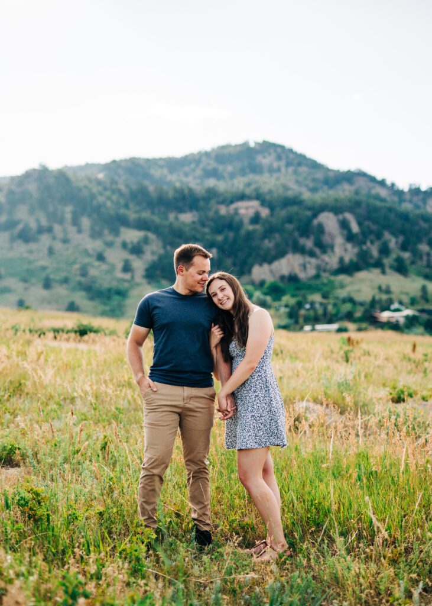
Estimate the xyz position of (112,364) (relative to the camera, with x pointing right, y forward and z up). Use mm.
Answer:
(-2047, 9016, -1211)

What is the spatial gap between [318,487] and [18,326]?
1448 centimetres

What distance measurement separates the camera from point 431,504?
11.9 feet

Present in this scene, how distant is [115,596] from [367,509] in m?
2.08

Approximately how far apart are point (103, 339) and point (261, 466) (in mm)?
10012

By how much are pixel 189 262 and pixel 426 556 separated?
2.68 metres

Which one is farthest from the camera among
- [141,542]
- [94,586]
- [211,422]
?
[211,422]

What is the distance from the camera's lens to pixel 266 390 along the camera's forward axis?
346 cm

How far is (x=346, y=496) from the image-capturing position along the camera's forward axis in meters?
3.61

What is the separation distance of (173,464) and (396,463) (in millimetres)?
2048

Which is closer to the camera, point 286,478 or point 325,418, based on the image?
point 286,478

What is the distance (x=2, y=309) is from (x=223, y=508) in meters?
28.8

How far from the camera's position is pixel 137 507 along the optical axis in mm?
3643

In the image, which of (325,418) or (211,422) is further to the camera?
(325,418)

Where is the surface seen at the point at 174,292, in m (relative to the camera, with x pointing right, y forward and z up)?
(-0.34, 3.77, 0.09)

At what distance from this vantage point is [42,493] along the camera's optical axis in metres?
3.39

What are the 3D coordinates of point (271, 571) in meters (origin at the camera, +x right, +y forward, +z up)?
(0.37, 3.05, -1.80)

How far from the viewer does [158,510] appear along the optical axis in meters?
3.66

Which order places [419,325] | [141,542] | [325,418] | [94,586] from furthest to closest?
[419,325]
[325,418]
[141,542]
[94,586]

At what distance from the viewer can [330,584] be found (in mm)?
2951

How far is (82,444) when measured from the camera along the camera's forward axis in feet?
16.5

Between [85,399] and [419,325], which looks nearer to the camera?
[85,399]

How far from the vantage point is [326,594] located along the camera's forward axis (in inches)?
106
